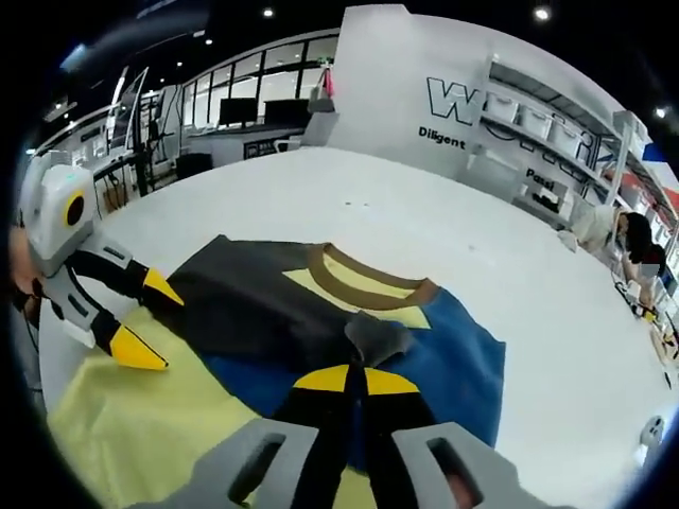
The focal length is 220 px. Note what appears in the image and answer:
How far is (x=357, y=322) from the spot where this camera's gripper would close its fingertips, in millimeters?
52

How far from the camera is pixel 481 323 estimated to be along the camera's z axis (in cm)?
20.5

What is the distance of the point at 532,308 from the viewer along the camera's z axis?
23.5 centimetres

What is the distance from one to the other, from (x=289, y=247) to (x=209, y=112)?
236.66 inches

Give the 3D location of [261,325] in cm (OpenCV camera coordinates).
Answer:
(-7.2, 4.7, 16.2)

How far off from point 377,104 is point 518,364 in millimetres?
2723

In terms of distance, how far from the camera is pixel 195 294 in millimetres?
170

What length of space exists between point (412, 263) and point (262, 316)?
0.186m

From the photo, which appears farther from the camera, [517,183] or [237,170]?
[517,183]

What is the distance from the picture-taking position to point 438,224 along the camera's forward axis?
0.391 m

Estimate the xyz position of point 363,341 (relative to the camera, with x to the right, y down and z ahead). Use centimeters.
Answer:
(0.8, 5.8, 16.3)

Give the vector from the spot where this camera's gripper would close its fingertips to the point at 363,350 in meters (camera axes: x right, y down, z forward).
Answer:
(-0.003, 0.007, 0.028)

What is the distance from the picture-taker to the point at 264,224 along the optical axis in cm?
30.1

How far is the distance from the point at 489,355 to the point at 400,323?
9.2 cm

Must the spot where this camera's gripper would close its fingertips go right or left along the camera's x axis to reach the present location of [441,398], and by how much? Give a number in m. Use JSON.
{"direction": "right", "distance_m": 0.054}

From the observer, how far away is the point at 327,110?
6.643 ft

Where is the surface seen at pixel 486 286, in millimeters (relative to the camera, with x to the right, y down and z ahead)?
(176, 28, 257)

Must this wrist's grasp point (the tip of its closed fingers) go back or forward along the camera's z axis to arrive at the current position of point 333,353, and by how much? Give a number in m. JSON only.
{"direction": "forward", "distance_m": 0.026}

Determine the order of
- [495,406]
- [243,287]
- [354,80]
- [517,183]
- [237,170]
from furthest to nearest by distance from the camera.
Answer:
[354,80] > [517,183] > [237,170] > [243,287] > [495,406]

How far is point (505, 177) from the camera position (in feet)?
4.438

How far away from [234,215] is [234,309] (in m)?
0.205

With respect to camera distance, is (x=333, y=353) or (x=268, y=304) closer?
(x=333, y=353)

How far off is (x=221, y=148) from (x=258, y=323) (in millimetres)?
2346

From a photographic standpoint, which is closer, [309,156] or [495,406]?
[495,406]

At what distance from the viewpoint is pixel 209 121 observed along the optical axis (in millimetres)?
3696

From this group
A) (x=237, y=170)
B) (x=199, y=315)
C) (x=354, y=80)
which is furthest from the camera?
(x=354, y=80)

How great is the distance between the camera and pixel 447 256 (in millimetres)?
302
